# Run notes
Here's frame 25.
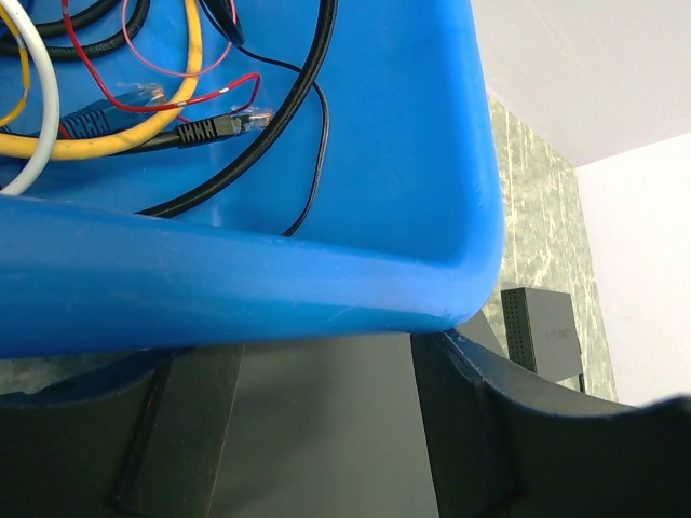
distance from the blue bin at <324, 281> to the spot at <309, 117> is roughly 120 mm
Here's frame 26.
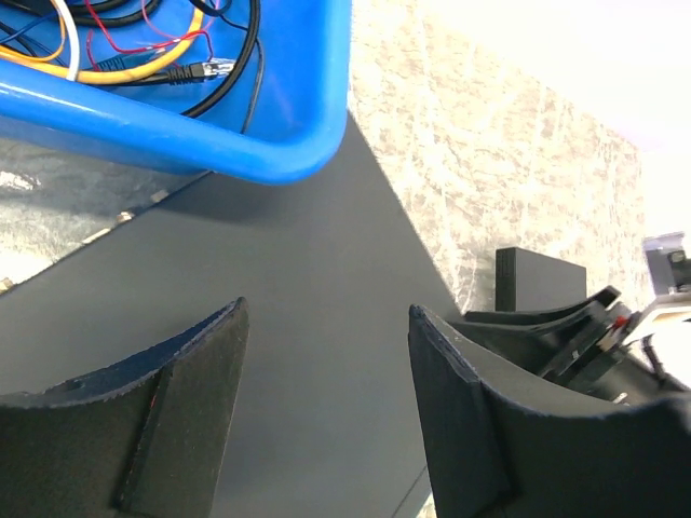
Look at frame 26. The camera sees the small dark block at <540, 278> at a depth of 480 mm.
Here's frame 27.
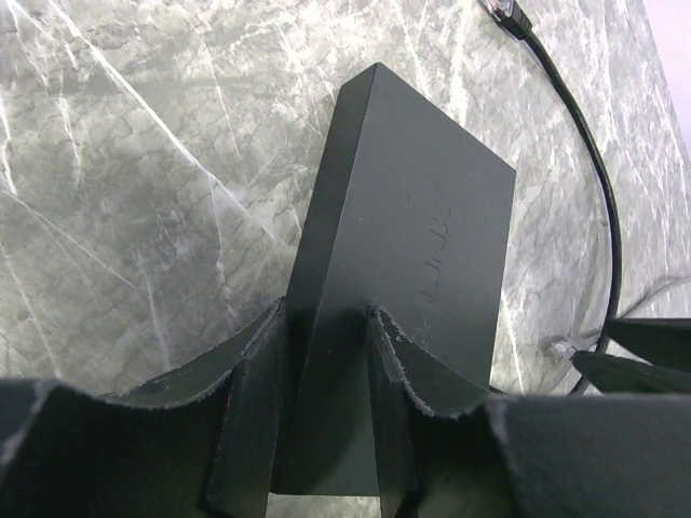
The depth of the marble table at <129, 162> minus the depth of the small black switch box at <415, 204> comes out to -42 mm.
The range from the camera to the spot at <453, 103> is 233 mm.
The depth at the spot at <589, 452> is 31 mm.
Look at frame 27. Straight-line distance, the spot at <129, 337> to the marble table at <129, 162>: 55 mm.
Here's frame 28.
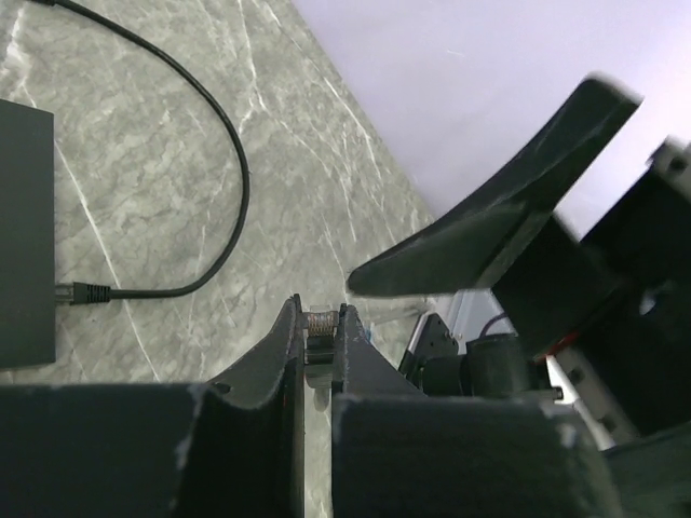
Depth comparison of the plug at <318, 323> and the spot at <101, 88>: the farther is the spot at <101, 88>.
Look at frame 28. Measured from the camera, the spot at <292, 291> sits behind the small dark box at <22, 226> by 169 mm.
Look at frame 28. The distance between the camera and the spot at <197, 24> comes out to 416 mm.
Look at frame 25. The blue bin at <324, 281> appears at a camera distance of 77 mm.
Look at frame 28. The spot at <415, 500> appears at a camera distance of 29 mm.
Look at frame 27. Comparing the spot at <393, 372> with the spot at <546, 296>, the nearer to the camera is the spot at <393, 372>.
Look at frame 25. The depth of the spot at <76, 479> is 61 mm.
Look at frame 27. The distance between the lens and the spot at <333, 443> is 145 mm.
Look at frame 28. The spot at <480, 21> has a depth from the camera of 502 mm.
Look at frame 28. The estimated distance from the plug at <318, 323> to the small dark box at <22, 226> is 216 mm.
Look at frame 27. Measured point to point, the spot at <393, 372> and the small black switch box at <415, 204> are 101 mm apart.
